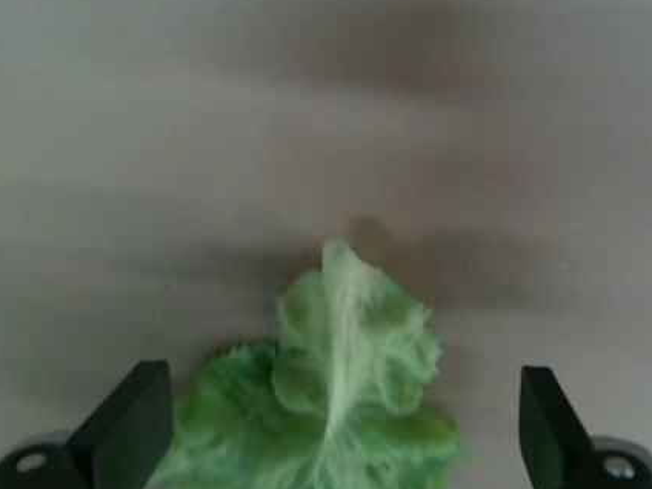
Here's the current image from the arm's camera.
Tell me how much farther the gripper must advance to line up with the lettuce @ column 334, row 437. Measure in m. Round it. Around 0.05 meters to go.
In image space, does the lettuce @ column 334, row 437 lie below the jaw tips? Yes.
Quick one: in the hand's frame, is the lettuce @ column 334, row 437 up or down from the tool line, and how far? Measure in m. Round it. It's 0.05 meters down.
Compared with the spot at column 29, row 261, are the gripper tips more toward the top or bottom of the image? The gripper tips are nearer the bottom of the image than the spot at column 29, row 261.
